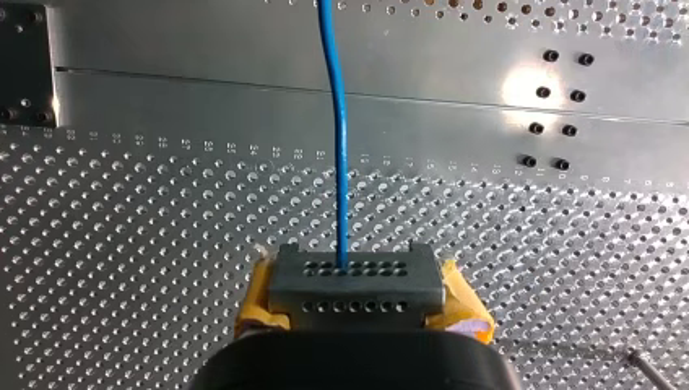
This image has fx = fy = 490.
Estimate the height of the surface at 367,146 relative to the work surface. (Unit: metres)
around 0.000m
